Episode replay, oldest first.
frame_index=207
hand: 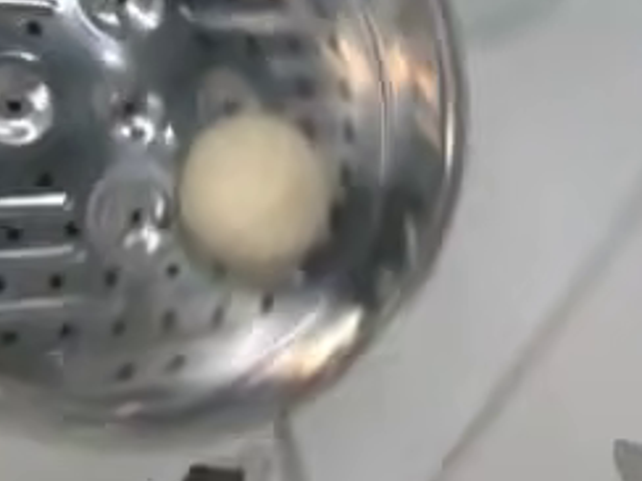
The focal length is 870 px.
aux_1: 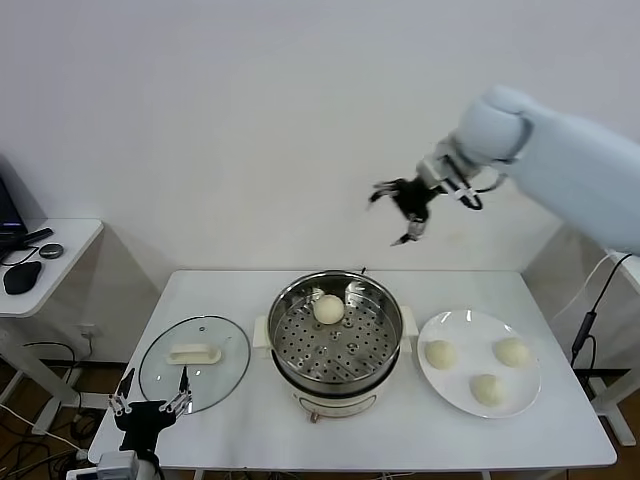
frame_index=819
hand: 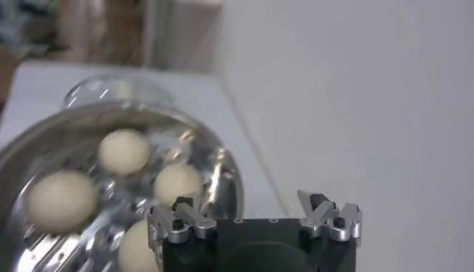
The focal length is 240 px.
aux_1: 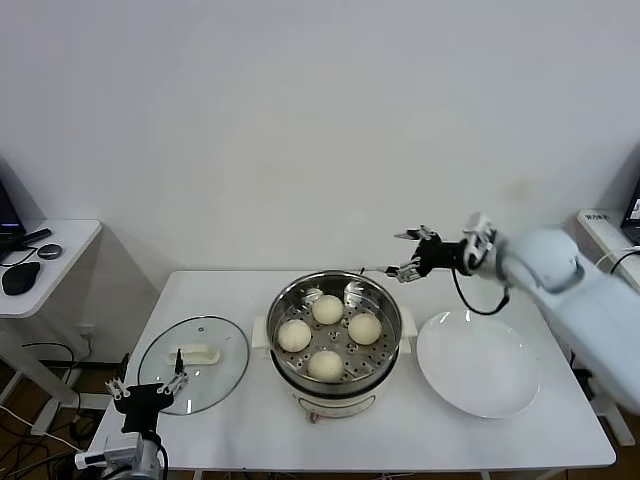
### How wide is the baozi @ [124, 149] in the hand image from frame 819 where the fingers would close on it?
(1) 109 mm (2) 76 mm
(2)

